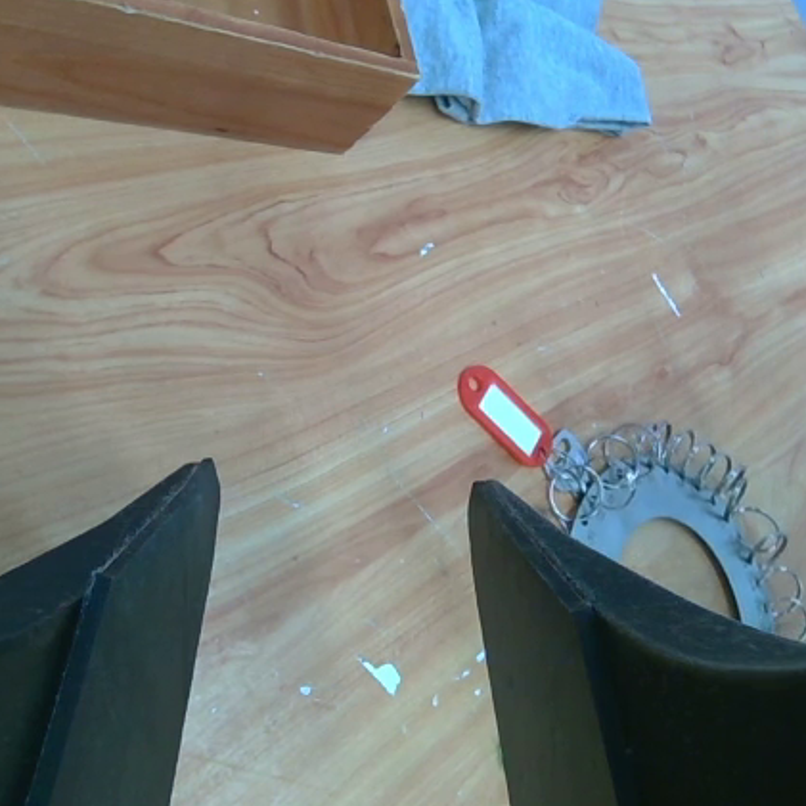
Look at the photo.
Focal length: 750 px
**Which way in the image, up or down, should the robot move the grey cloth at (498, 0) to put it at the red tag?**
down

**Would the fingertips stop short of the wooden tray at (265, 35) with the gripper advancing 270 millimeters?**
nope

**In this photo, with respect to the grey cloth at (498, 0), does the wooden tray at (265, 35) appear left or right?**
left

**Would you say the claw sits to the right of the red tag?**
nope

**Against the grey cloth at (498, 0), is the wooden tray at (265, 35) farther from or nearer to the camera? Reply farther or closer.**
closer

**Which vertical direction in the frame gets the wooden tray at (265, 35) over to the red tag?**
down

